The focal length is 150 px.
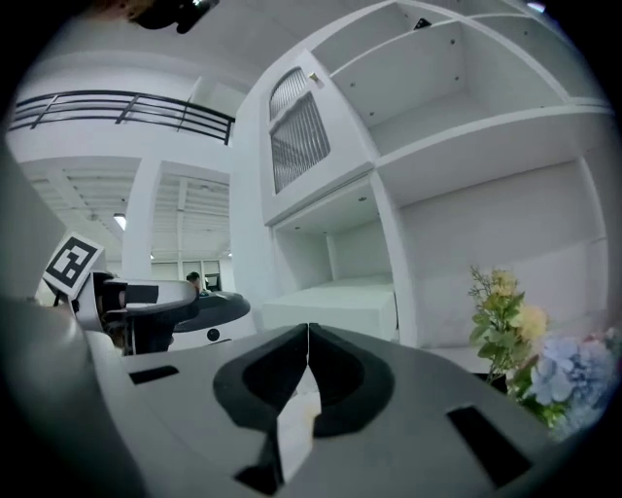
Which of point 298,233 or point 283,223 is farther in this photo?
point 298,233

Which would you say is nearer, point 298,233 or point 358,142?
point 358,142

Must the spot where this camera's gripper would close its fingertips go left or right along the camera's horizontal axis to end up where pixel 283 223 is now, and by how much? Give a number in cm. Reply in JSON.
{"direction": "left", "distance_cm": 5.9}

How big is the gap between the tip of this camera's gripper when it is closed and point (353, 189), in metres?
0.208

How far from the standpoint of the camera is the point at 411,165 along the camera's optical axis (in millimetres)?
186

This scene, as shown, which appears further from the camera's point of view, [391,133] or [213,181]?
[213,181]

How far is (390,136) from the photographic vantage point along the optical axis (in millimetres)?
366

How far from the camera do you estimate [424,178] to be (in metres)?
0.221

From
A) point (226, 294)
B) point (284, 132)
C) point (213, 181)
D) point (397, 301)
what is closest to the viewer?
point (397, 301)

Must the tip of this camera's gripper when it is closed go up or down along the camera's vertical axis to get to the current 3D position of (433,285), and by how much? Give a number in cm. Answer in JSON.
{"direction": "down", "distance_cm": 4.0}

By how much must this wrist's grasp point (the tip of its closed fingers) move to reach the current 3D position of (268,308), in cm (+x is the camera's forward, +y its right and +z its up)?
(15.6, -7.3, -5.9)

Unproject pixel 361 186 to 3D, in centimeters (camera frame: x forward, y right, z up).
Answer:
(21.6, 8.0, 10.1)

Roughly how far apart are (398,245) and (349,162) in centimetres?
14.6

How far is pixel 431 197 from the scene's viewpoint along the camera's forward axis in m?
0.312

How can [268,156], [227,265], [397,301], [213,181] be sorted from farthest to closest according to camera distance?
1. [227,265]
2. [213,181]
3. [268,156]
4. [397,301]

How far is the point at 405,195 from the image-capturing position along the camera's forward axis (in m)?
0.290

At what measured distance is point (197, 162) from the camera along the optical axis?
114.0 cm

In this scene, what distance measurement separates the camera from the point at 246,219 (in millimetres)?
1073

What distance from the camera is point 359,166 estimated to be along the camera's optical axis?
0.198 m

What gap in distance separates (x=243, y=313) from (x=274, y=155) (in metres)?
0.660

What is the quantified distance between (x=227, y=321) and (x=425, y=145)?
79.3 cm

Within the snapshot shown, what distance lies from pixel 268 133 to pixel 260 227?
23.40 inches

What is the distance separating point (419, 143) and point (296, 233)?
340mm

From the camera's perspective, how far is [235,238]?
1.246 meters

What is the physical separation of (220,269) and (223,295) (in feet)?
17.651

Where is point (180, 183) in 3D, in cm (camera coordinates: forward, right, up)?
(134.8, -159.0, 81.4)

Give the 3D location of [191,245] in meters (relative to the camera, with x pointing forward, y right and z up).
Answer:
(3.243, -3.117, 0.117)
